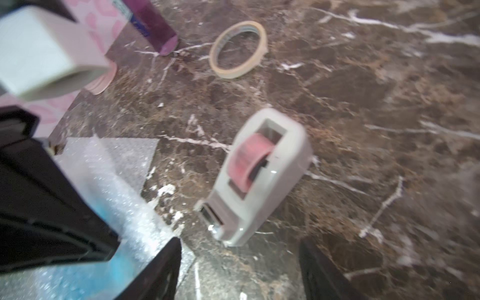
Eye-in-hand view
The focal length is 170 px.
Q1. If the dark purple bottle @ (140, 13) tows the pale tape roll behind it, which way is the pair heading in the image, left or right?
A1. Left.

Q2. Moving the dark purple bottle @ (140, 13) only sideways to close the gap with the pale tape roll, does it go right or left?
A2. Right.

